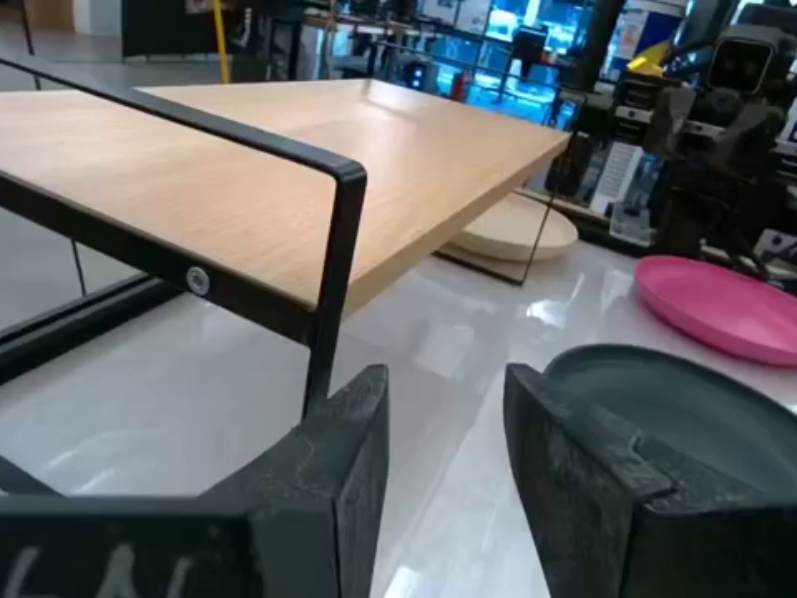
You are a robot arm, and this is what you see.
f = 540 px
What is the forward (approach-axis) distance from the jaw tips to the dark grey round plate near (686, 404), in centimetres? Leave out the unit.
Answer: 23.1
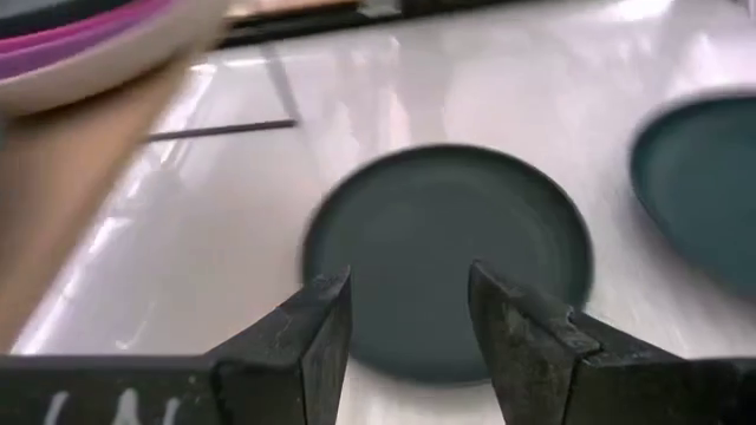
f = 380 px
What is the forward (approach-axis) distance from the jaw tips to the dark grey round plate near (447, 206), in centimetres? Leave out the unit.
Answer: 19.2
